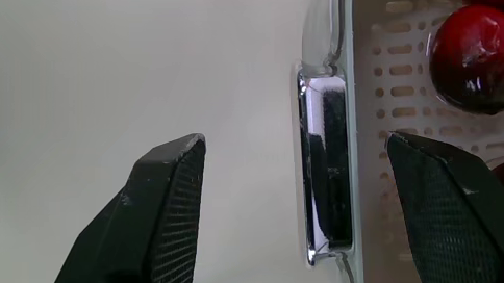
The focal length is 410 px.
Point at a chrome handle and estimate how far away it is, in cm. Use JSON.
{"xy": [319, 101], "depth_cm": 9.6}
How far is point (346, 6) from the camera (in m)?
0.095
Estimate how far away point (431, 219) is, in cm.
8.2
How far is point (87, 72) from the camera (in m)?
0.163
